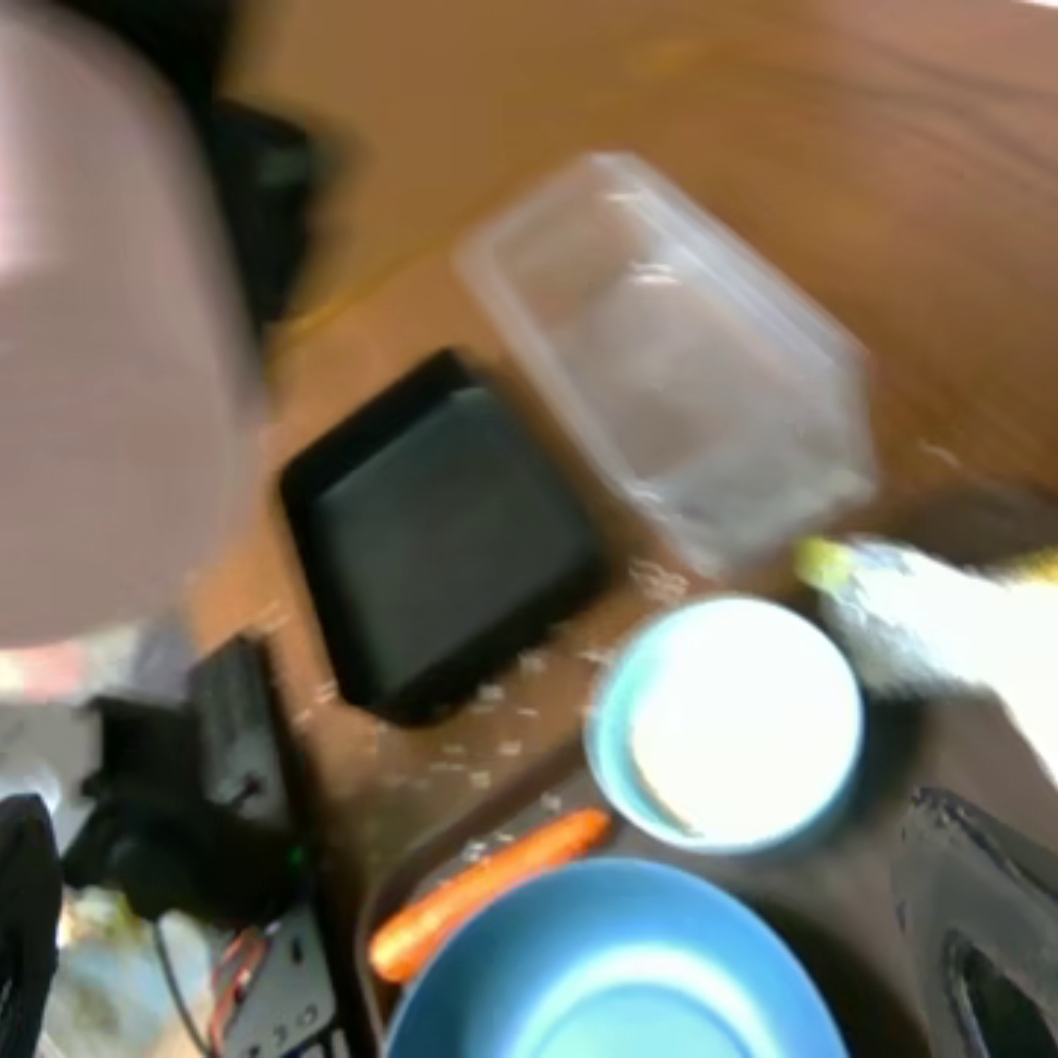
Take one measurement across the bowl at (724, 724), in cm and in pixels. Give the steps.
Actual size ~ 12.5 cm
Edge pixels: (599, 690), (857, 761)
Size in pixels = sqrt((857 - 599)**2 + (761 - 690)**2) = 268 px
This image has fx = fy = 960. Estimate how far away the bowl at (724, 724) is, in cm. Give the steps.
Distance = focal length * actual size / size in pixels = 960 * 12.5 / 268 = 44.8 cm
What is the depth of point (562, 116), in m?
0.934
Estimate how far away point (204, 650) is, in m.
0.726
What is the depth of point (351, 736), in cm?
60.4
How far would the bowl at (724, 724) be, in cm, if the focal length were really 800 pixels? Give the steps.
Distance = focal length * actual size / size in pixels = 800 * 12.5 / 268 = 37.3 cm
